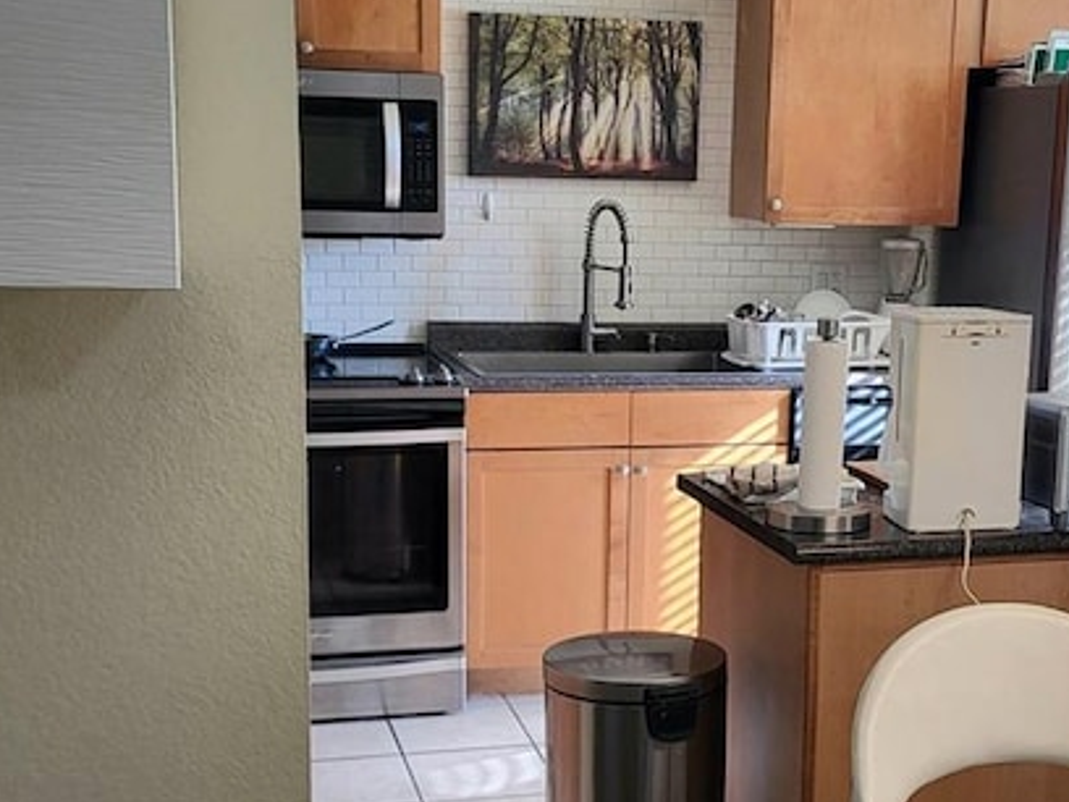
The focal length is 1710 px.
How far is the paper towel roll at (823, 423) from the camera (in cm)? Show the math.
Edges: (829, 336), (819, 515)
Physical size ≈ 30.6 cm
Apparent size = sqrt((829 - 819)^2 + (515 - 336)^2) = 179 px
Distance = focal length * physical size / apparent size = 1710 * 30.6 / 179 = 292.3 cm
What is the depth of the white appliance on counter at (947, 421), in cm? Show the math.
Edges: (963, 307), (947, 534)
Physical size ≈ 38.2 cm
Apparent size = sqrt((963 - 947)^2 + (534 - 307)^2) = 228 px
Distance = focal length * physical size / apparent size = 1710 * 38.2 / 228 = 286.5 cm
